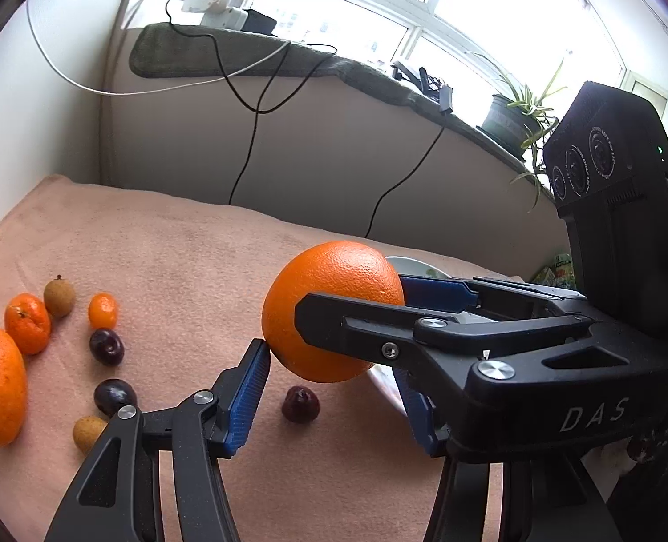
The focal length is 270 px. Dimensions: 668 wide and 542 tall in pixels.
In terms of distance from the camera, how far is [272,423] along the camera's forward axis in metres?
0.147

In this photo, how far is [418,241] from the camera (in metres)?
0.544

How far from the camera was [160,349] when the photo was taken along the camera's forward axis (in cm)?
14.9

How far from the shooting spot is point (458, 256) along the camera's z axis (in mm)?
601

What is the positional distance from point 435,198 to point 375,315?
1.506 feet

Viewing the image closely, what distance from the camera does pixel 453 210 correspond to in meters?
0.502

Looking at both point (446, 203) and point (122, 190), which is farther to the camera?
point (446, 203)

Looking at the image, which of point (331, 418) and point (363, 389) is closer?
point (331, 418)

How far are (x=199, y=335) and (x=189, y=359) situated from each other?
1.9cm

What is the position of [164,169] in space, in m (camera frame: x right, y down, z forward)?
(-0.267, -0.162, 0.351)

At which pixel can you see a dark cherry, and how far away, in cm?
[300,403], 14.7 cm

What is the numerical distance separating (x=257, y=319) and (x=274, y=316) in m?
0.097

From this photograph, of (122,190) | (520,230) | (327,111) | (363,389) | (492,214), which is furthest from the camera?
(520,230)

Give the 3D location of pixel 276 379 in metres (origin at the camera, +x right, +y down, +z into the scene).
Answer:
(-0.039, 0.072, 0.170)

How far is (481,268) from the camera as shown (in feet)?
1.368

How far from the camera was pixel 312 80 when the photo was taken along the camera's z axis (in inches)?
12.04

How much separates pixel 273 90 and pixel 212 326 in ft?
1.029

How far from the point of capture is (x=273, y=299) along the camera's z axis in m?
0.112
